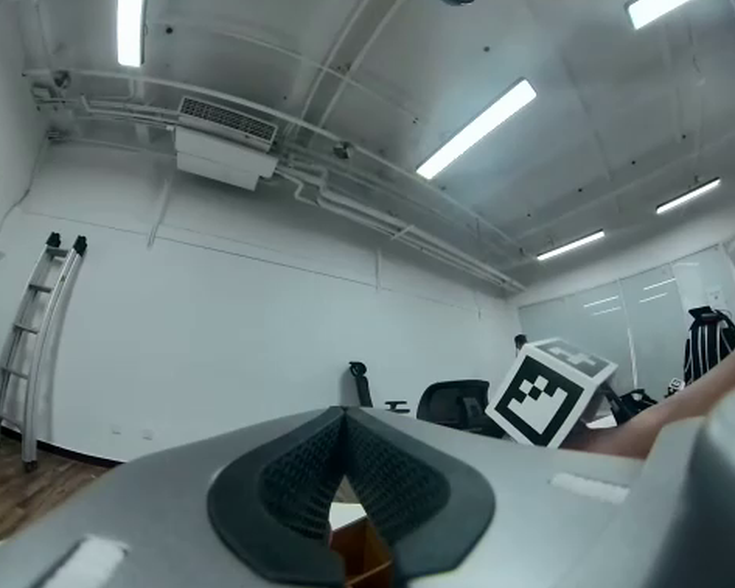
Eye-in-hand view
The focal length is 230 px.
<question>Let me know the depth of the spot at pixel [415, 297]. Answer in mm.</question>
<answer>About 3472 mm.</answer>
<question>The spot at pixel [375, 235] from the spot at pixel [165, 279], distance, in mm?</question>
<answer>Just about 2689 mm.</answer>
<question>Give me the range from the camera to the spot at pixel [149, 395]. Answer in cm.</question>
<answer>Somewhere near 142.0 cm.</answer>
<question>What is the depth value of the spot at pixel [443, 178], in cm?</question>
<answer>Roughly 288.0 cm from the viewpoint.</answer>
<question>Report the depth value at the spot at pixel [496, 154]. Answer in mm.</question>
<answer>About 2452 mm from the camera.</answer>
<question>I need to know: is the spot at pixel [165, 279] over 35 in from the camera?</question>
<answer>yep</answer>
